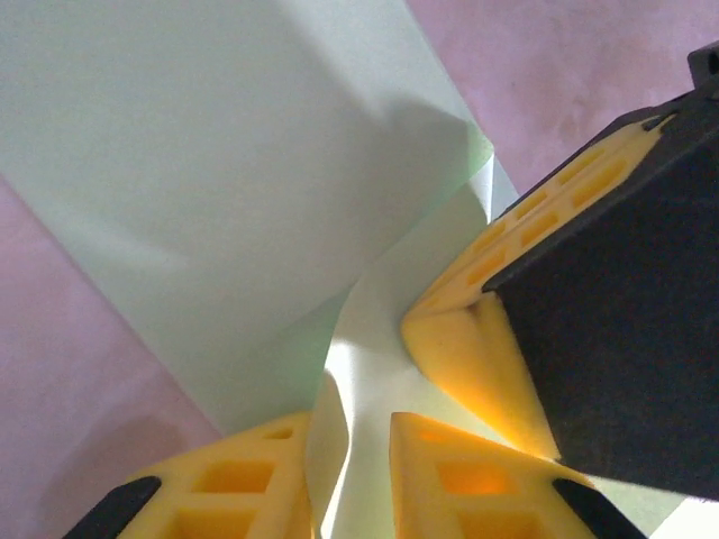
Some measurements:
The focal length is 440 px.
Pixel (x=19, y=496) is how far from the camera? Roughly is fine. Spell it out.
Seven centimetres.

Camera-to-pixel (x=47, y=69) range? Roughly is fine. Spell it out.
Eight centimetres.

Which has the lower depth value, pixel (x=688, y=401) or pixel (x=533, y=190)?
Pixel (x=688, y=401).

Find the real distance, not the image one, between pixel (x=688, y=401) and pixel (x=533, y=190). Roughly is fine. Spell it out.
Six centimetres.

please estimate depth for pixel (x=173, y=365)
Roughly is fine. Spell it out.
Eight centimetres.

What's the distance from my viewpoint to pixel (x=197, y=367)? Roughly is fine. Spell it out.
Nine centimetres.

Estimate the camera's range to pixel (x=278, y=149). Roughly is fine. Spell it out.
Ten centimetres.

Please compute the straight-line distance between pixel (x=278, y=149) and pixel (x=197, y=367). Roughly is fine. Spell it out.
Five centimetres.

